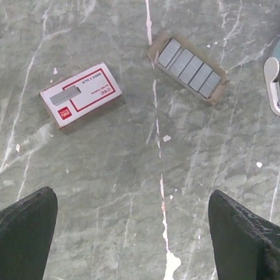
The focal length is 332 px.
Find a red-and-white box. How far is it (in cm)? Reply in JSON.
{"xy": [81, 94], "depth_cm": 31.0}
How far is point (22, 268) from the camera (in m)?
0.107
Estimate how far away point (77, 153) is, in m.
0.316
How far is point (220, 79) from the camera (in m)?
0.373
